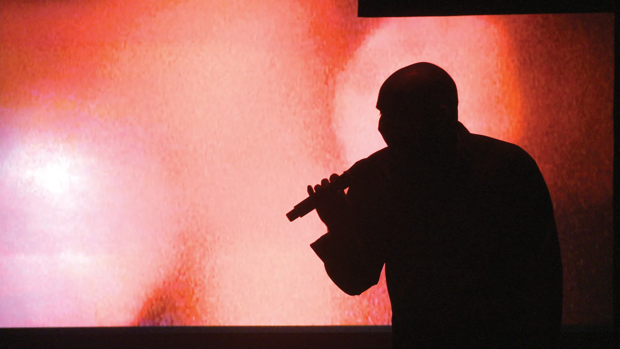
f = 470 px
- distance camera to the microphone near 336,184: 46 in
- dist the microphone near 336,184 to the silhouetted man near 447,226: 11 in
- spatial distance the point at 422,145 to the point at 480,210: 8 in
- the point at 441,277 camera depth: 44 in
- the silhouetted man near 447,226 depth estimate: 45 in
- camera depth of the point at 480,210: 44 in
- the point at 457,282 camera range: 44 in
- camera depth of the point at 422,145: 44 in
